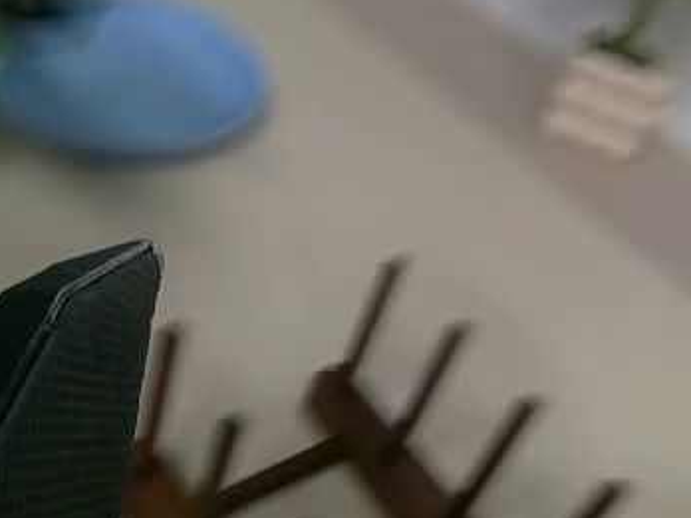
Which has more distance from the camera: the spot at <632, 20> or the spot at <412, 419>? Answer: The spot at <632, 20>, by depth.
Quick one: depth of the spot at <108, 419>? Answer in centimetres. Answer: Around 8.5 cm.
From this vantage point, how far off is the spot at <358, 465>? Answer in centimetres. Answer: The camera is 34.0 cm from the spot at <358, 465>.
distance from camera to the spot at <304, 431>? Answer in centimetres. Answer: The depth is 35.2 cm.
Which lies at a shorter distance from the camera: the spot at <439, 499> or the spot at <68, 368>? Answer: That would be the spot at <68, 368>.
What's the as-the-crow-flies distance from the spot at <632, 20> to the spot at <358, 465>? Answer in centimetres. Answer: They're about 45.5 cm apart.
